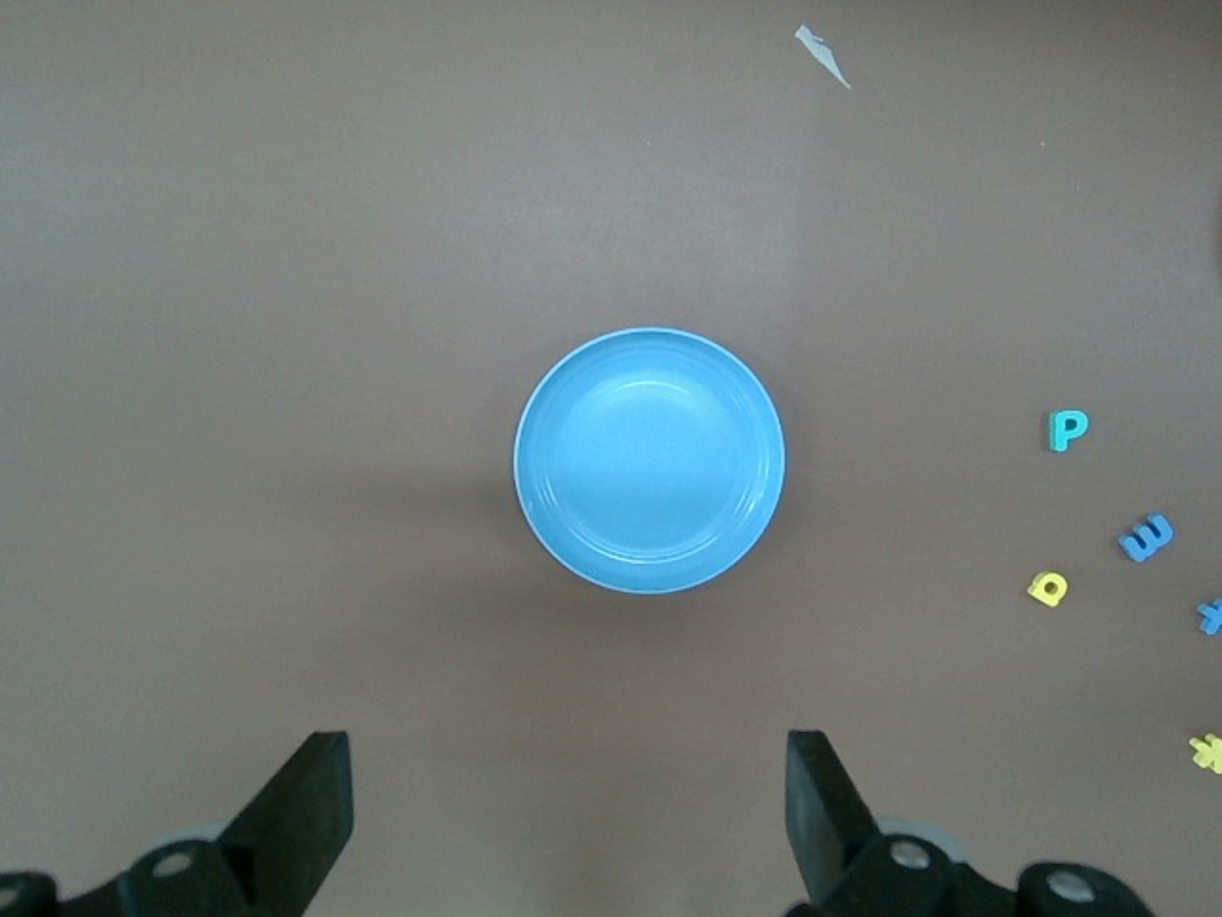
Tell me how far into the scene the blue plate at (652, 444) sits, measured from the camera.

Roughly 55.7 cm.

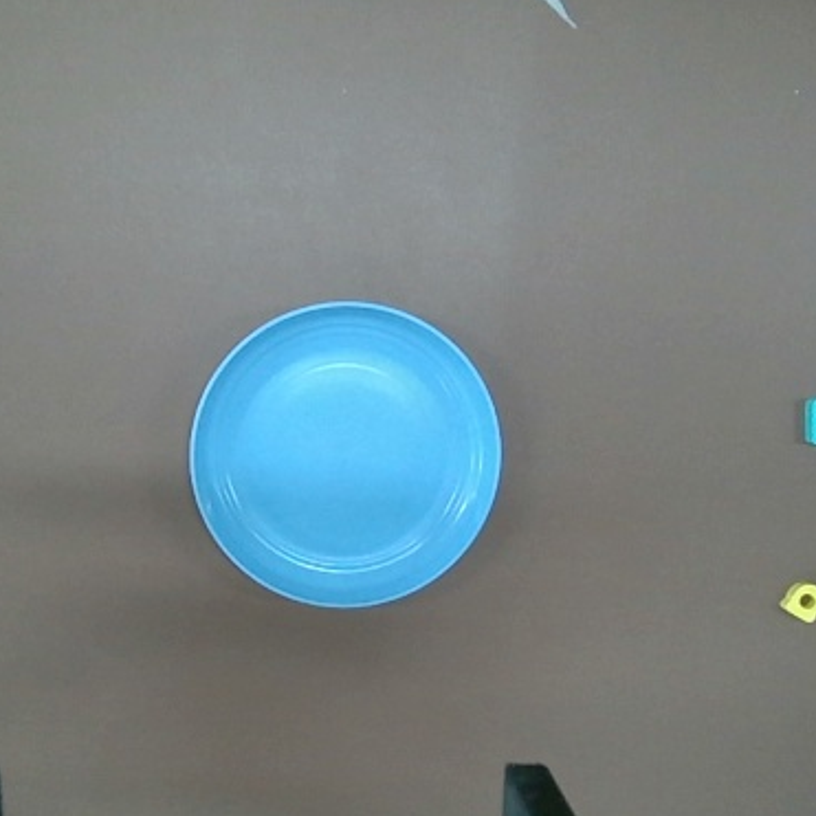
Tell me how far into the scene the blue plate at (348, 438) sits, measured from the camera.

Roughly 55.9 cm.

